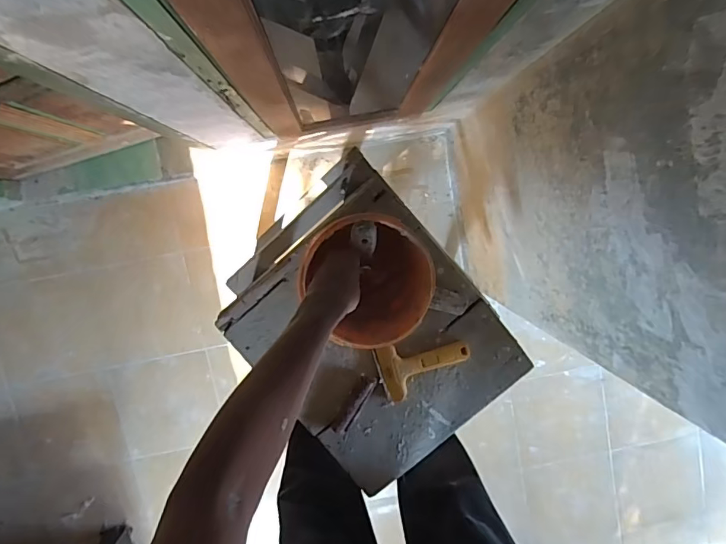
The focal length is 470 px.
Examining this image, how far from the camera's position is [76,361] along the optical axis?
1.84m

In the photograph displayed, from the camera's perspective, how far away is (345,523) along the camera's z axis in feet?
2.56

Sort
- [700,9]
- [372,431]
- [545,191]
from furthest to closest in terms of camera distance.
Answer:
[545,191], [372,431], [700,9]

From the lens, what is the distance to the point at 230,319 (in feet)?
2.43

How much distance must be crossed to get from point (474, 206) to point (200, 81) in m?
1.06

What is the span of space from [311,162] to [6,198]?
1070 millimetres

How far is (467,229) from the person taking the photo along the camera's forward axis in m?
1.72

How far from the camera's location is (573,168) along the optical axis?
35.26 inches

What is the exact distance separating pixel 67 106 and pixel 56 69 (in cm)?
79.2

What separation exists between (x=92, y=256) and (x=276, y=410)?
169.0 centimetres

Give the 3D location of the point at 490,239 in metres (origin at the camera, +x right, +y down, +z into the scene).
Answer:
(0.403, -0.104, 1.503)

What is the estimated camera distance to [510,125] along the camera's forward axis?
113.1 cm

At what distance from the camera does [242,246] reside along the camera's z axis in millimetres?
1834

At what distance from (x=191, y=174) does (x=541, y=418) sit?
170.3 cm

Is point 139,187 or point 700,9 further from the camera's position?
point 139,187

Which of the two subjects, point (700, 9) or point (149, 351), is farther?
point (149, 351)

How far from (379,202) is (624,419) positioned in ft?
5.86

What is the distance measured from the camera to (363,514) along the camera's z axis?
0.81 meters

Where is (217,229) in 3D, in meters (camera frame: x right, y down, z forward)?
(-0.558, -0.165, 1.816)

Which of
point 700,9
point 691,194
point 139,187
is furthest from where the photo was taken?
point 139,187

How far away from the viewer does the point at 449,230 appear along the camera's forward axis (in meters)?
1.84

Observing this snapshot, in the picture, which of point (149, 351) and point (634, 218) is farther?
point (149, 351)

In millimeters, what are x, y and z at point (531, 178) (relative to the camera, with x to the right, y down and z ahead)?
(386, -215, 1084)
